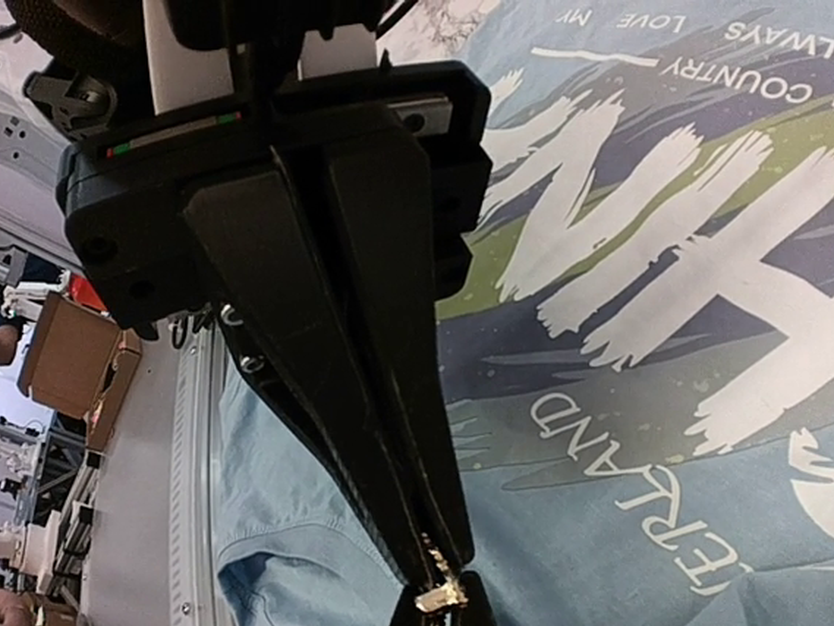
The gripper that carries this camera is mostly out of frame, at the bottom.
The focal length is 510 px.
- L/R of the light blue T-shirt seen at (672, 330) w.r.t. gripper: right
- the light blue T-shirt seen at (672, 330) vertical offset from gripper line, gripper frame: 3 centimetres up
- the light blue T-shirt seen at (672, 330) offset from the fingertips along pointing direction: 8 centimetres
